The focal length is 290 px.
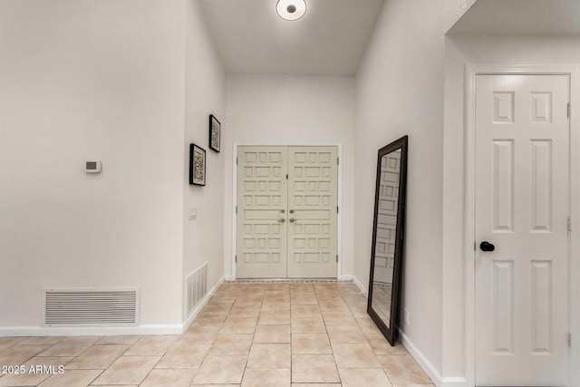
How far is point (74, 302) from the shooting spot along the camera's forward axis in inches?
102

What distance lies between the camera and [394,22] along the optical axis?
2.76 m

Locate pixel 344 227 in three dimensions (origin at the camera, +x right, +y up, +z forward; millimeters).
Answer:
(866, -544, 4520)

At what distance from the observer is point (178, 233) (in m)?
2.64

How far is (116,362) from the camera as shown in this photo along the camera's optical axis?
2.15 meters

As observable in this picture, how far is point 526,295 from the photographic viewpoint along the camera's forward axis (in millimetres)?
1888

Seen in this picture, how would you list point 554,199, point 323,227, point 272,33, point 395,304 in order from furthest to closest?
point 323,227 → point 272,33 → point 395,304 → point 554,199

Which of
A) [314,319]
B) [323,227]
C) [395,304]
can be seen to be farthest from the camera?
[323,227]

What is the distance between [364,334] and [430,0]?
2.75m

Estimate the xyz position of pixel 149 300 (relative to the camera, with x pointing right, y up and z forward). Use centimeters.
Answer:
(-128, -98, 261)

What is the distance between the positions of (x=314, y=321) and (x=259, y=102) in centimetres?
327

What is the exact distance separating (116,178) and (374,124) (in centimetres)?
282

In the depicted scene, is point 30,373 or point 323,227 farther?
point 323,227

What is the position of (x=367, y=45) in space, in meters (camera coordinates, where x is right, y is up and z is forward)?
(1.02, 1.95, 3.78)

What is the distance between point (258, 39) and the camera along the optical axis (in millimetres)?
3697

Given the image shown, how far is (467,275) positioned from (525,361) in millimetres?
705

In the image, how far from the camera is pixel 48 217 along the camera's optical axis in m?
2.60

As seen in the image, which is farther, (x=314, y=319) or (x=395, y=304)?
(x=314, y=319)

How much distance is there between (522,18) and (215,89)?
128 inches

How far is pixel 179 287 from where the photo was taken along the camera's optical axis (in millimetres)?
2631

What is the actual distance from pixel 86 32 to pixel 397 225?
3.31m

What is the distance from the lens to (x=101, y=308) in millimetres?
2586

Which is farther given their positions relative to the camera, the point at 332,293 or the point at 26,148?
the point at 332,293
